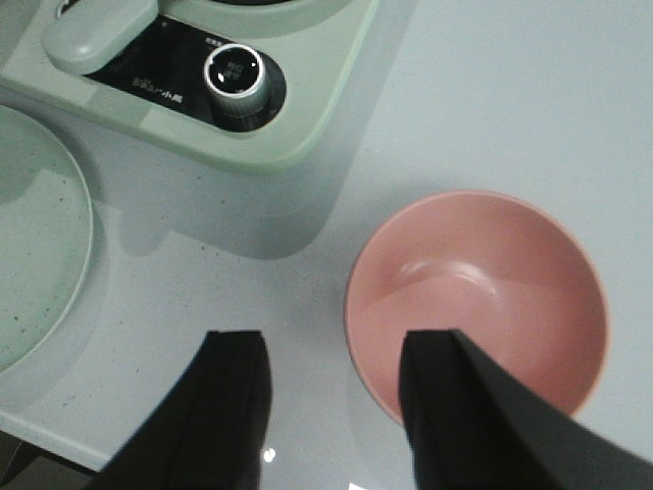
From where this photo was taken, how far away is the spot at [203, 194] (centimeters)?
About 33.2 centimeters.

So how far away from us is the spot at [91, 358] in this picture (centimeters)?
About 30.6 centimeters.

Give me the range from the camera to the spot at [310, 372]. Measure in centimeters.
The camera is 30.7 centimeters from the spot at [310, 372].

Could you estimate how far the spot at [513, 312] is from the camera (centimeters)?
Somewhere near 29.4 centimeters.

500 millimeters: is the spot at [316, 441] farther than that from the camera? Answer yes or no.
No

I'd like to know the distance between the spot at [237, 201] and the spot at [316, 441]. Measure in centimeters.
That's roughly 15.7 centimeters.

